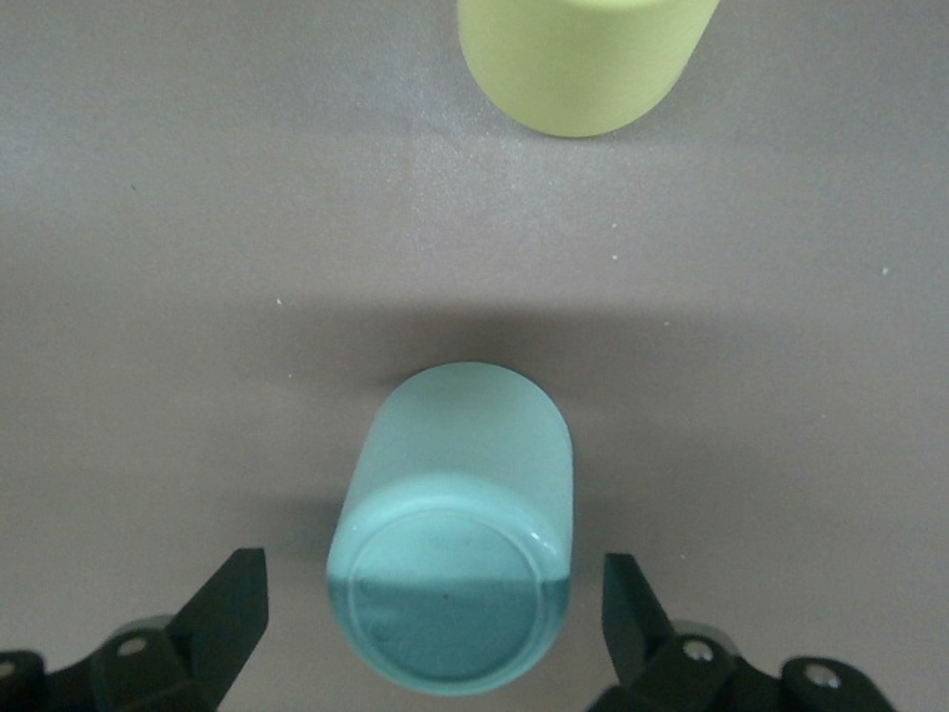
Operator: How far left or right should I steer the arm to line up with the yellow cup at pixel <584, 60>?
A) 4 centimetres left
B) 4 centimetres right
Robot: B
Operator: Distance from the end of the fingers to the mint green cup at pixel <460, 505>, please.
A) 2 centimetres
B) 1 centimetre
C) 5 centimetres
D) 3 centimetres
Robot: C
Operator: distance from camera to the yellow cup at pixel <584, 60>?
A) 40 centimetres
B) 28 centimetres
C) 19 centimetres
D) 13 centimetres
Robot: D
